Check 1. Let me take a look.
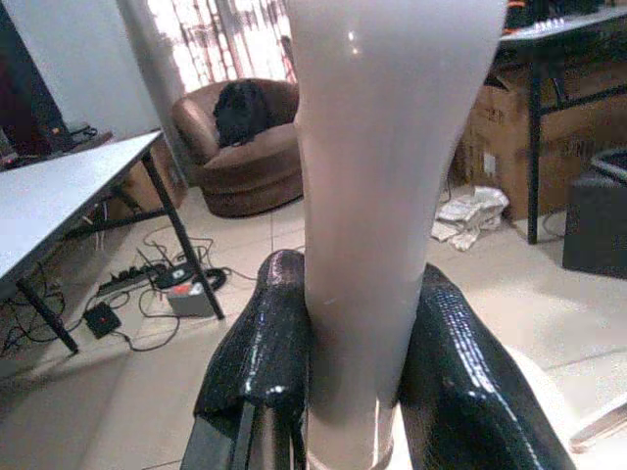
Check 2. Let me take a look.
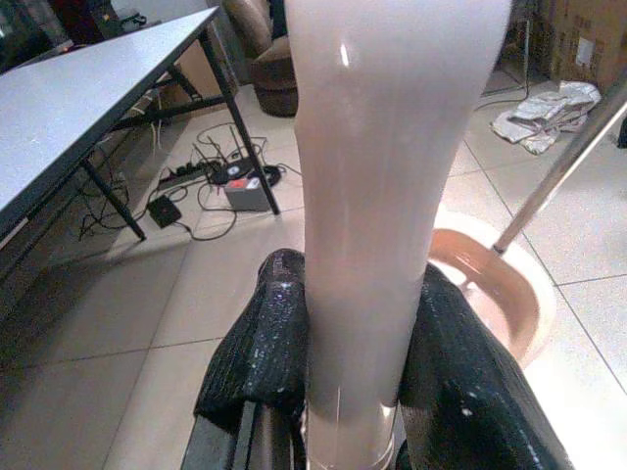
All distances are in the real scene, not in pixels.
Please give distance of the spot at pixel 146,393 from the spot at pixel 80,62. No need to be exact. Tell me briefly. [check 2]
Best guess: 31 inches.
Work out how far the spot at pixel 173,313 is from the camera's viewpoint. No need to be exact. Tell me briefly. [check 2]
About 43 inches.
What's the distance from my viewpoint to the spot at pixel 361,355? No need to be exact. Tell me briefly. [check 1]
Approximately 3 inches.
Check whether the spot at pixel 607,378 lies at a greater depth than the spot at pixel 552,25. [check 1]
Nope.
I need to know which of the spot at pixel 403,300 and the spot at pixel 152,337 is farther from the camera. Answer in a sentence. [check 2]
The spot at pixel 152,337 is the farther one.
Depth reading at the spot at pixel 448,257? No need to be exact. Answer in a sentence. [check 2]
I'd estimate 22 inches.
